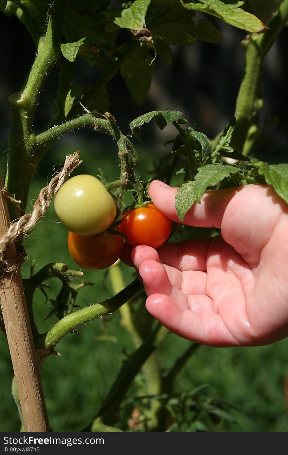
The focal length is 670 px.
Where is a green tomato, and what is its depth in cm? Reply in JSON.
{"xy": [85, 205], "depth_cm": 31.0}
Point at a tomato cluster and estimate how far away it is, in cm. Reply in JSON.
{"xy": [98, 217], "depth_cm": 31.3}
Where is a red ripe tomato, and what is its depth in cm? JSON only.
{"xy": [95, 249], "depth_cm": 33.2}
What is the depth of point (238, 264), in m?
0.359
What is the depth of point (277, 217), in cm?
31.8
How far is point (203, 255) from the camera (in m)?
0.375
